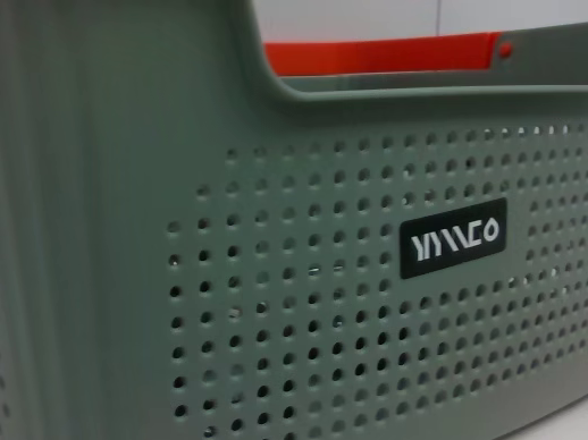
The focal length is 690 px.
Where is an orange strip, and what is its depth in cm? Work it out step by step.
Position in the image: (378, 55)
Edge pixels: (382, 40), (384, 72)
Size in the image = sqrt((384 - 382)^2 + (72 - 40)^2) = 32 px
Physical size ≈ 2.3 cm
Depth = focal length * physical size / size in the image = 690 * 2.3 / 32 = 49.6 cm
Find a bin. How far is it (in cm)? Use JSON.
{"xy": [235, 339], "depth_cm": 22.8}
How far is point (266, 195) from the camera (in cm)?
22.1
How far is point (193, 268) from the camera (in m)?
0.21
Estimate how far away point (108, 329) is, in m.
0.21
